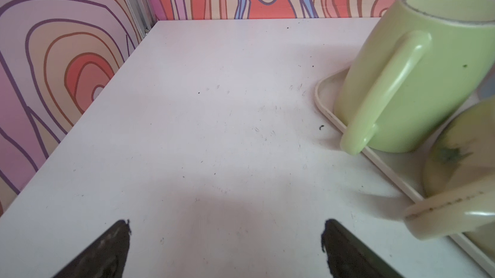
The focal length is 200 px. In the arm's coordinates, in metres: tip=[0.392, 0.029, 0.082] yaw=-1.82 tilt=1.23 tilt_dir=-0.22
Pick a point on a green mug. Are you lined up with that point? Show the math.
Green mug: pixel (420, 76)
Going straight down, the gripper lands at: (232, 265)
Error right in the image ≈ 0.135 m
Error up in the image ≈ 0.083 m
Image right, in the arm's axes = (cos(yaw), sin(yaw)) = (cos(-1.82), sin(-1.82)) = (-0.247, -0.969)
Image up, in the arm's axes = (-sin(yaw), cos(yaw)) = (0.969, -0.247)
Move = error right * image right + error up * image up = 0.135 * (-0.247, -0.969) + 0.083 * (0.969, -0.247) = (0.047, -0.151) m
New position = tip + move = (0.392, 0.029) + (0.047, -0.151) = (0.439, -0.122) m
Distance to move = sqrt(0.047^2 + (-0.151)^2) = 0.158 m
Lined up (within 0.02 m)? 0.158 >= 0.02, so no
